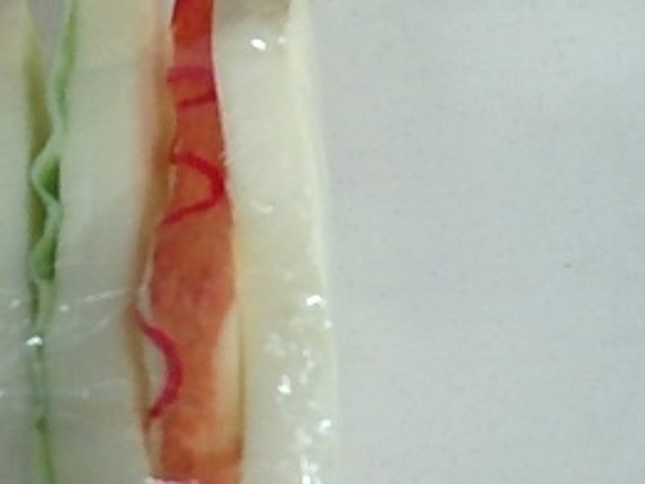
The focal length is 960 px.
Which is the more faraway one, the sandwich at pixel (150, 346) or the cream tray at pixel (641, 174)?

The cream tray is the farther one.

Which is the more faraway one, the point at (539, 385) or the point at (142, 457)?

The point at (539, 385) is the farther one.

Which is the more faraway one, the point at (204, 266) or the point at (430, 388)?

The point at (430, 388) is the farther one.

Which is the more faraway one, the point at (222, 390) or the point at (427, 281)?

The point at (427, 281) is the farther one.

